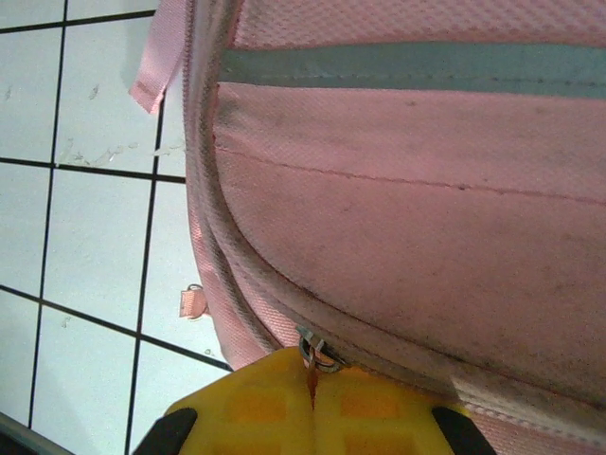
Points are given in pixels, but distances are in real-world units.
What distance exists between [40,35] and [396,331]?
33.2cm

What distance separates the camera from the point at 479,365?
7.2 centimetres

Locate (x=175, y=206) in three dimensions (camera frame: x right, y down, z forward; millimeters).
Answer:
(-75, -15, 221)

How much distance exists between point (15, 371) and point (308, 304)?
0.32 m

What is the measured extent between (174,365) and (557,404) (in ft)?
0.66

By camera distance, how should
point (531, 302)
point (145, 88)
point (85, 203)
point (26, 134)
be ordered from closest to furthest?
point (531, 302)
point (145, 88)
point (85, 203)
point (26, 134)

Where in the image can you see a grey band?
(407, 66)

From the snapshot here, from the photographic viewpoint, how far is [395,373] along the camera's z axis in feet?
0.24

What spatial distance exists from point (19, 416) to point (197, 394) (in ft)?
1.03

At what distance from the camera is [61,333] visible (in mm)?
265

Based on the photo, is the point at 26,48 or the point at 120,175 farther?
the point at 26,48

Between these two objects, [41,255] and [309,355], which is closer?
[309,355]

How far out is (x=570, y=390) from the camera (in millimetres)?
70

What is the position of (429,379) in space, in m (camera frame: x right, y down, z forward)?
(0.024, 0.029, 0.072)

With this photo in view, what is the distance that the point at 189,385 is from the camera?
0.714 ft

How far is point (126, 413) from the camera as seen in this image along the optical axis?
0.24 m

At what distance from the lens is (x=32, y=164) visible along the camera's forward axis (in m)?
0.28

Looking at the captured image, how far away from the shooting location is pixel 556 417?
0.07 metres
